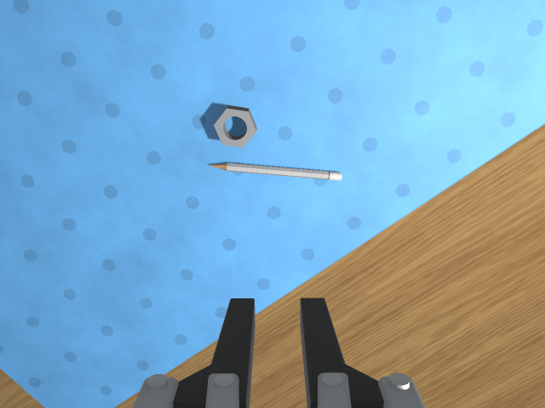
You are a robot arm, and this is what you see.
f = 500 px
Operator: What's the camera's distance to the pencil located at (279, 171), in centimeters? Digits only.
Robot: 45.6
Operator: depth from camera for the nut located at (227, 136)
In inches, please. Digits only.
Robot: 17.3
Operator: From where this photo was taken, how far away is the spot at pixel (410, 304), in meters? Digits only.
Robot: 1.246
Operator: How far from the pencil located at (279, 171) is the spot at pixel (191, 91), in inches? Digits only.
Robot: 4.1
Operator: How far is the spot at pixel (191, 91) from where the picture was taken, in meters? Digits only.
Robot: 0.440
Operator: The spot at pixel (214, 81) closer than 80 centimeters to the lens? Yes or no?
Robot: Yes.
